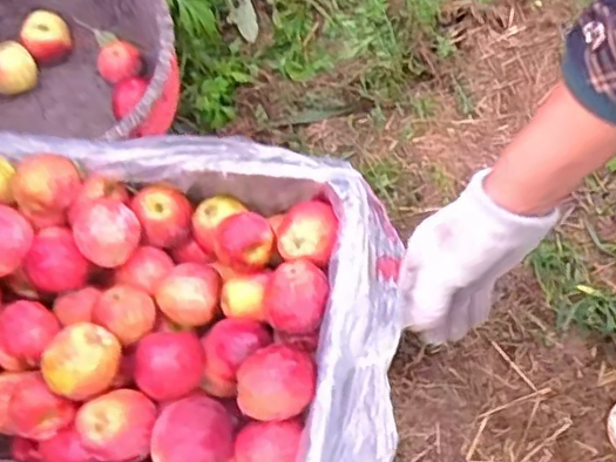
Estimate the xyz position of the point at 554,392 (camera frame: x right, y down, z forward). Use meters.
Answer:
(0.325, 0.212, 0.830)

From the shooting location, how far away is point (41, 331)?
25.77 inches

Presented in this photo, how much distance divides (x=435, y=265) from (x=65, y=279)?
415 mm

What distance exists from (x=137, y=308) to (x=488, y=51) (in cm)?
67.0

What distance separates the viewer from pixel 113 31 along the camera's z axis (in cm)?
104.8

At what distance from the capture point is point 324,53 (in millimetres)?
1060

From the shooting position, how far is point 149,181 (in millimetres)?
685

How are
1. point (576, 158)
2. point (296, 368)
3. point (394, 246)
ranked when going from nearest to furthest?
point (576, 158) < point (296, 368) < point (394, 246)

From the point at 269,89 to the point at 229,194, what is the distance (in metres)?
0.371

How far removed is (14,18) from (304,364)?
2.578 ft

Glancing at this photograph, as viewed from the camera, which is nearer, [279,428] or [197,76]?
[279,428]

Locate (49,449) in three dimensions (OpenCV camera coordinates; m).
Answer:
(-0.252, 0.215, 0.656)

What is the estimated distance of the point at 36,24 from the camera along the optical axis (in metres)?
1.014

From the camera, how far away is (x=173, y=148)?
26.88 inches

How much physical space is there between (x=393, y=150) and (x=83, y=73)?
0.500 metres

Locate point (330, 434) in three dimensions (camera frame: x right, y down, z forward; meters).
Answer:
(0.020, 0.179, 0.568)

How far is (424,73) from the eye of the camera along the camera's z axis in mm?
1006

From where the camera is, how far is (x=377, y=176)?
37.66 inches

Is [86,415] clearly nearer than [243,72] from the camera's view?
Yes

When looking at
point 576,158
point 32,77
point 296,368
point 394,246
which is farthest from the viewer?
point 32,77

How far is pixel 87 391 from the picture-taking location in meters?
0.587

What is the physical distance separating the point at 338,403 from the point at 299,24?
0.689 metres

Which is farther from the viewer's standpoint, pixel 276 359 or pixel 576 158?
pixel 276 359
